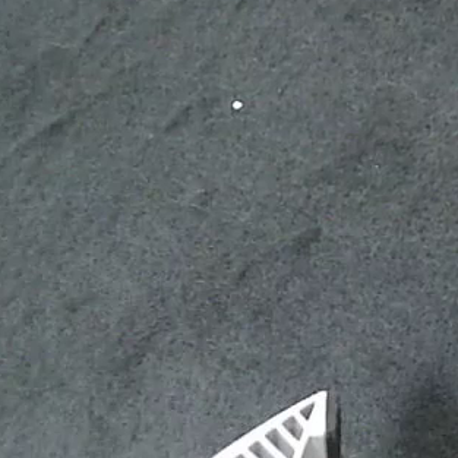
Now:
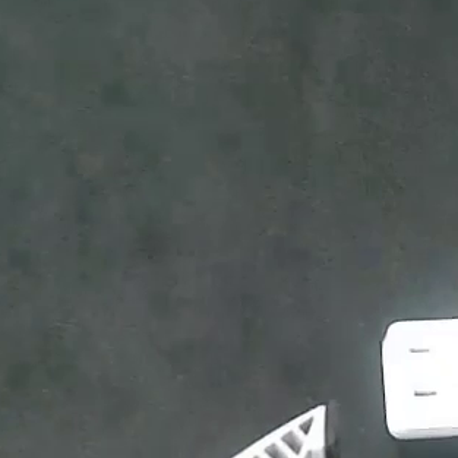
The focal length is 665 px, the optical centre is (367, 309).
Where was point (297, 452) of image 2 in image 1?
on the gripper
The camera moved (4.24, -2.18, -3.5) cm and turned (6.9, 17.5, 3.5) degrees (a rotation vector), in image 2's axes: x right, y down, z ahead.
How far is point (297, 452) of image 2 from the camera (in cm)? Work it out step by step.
In image 1: it moves with the camera, so can't triangulate
Depth by eye ≈ 11.6 cm
